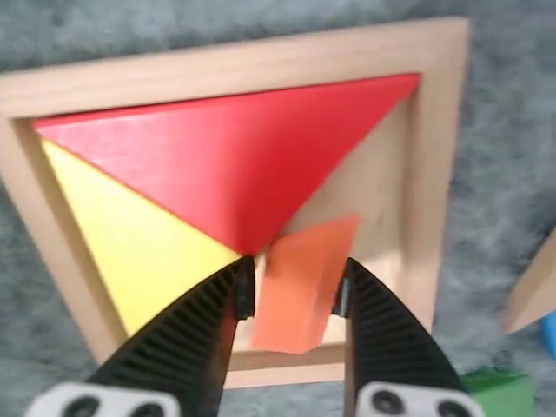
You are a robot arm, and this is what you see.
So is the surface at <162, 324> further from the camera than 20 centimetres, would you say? No.
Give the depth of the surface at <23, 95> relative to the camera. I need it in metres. 0.102 metres.
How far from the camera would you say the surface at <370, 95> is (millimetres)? Looks like 102 millimetres.
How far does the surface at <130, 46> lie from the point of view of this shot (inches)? Around 4.1 inches.
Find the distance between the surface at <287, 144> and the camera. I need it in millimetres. About 110 millimetres.
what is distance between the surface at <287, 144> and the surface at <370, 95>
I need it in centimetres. It's about 2.6 centimetres.
